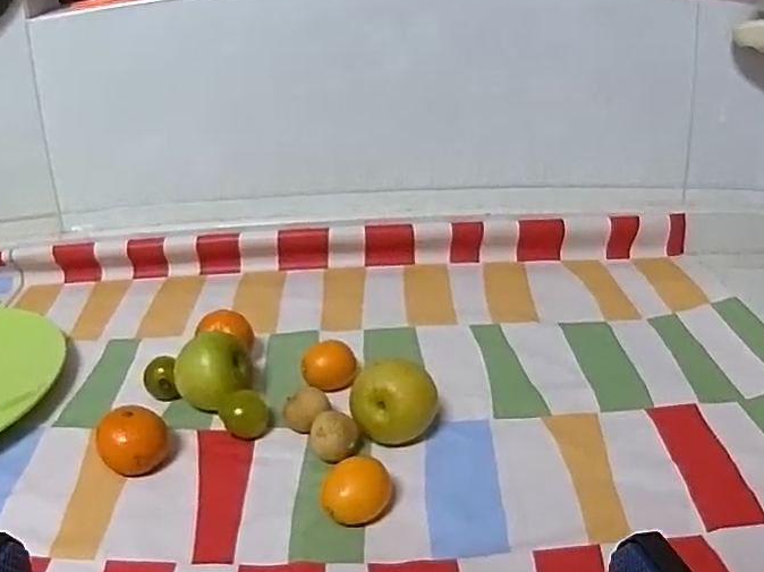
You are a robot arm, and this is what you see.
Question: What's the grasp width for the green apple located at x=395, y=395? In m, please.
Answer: about 0.049 meters

